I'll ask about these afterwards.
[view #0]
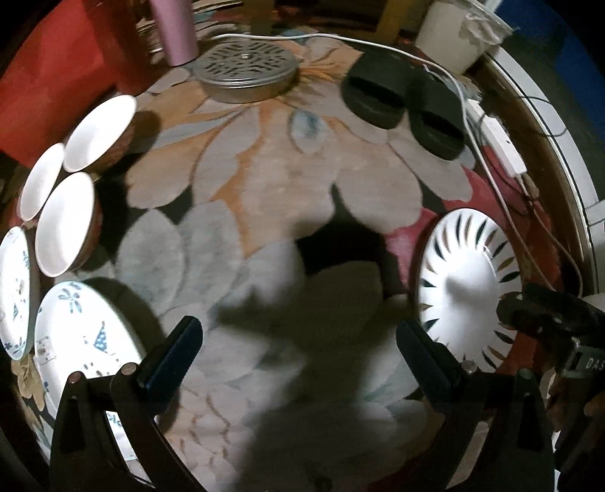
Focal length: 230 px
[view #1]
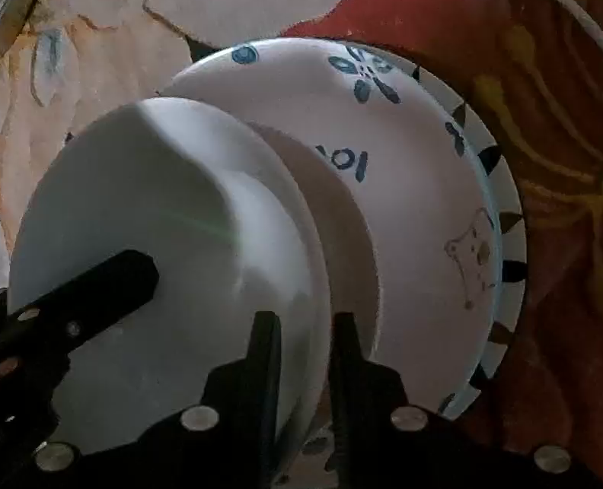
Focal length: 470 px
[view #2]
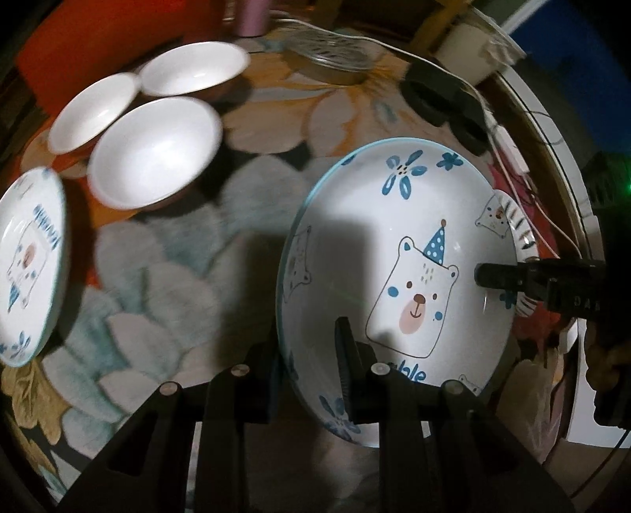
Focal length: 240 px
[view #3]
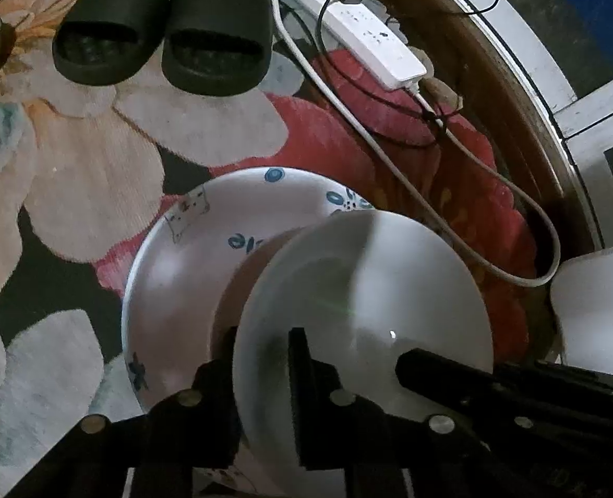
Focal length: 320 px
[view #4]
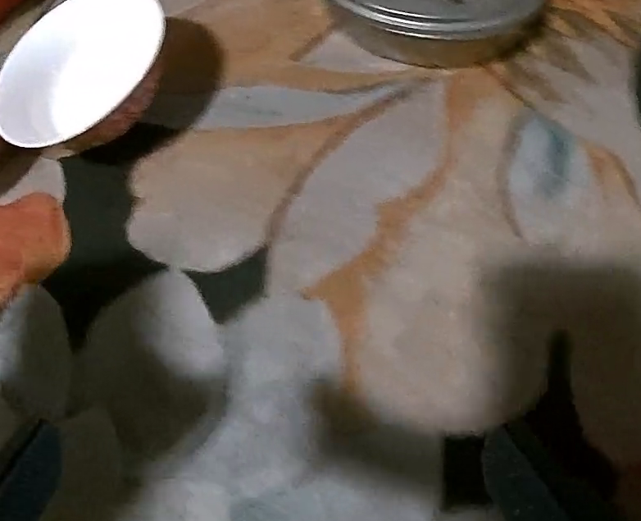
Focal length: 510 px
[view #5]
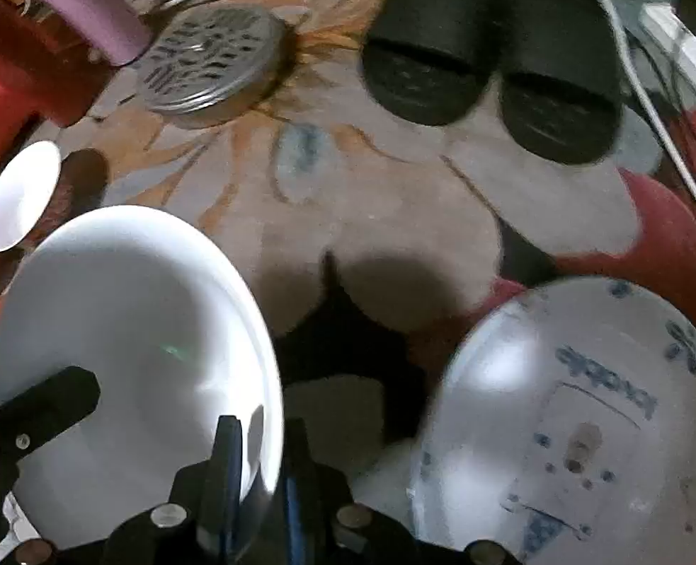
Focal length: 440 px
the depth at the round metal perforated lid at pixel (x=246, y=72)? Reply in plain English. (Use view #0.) 21.4 cm or so.
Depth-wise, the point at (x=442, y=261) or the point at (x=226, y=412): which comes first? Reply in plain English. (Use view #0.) The point at (x=226, y=412) is closer.
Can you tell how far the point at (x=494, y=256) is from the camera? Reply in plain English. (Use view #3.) The camera is 35.4 cm from the point at (x=494, y=256).
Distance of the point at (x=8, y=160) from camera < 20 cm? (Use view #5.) No
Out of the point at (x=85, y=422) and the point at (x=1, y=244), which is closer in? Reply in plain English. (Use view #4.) The point at (x=85, y=422), it seems.
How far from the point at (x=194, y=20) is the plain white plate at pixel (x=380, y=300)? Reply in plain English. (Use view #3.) approx 25.4 cm
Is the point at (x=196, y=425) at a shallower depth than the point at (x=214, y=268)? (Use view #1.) Yes
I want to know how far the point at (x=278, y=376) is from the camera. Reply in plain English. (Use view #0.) Approximately 18.2 cm.
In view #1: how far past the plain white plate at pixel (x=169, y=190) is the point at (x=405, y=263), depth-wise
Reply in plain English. Roughly 4.3 cm.
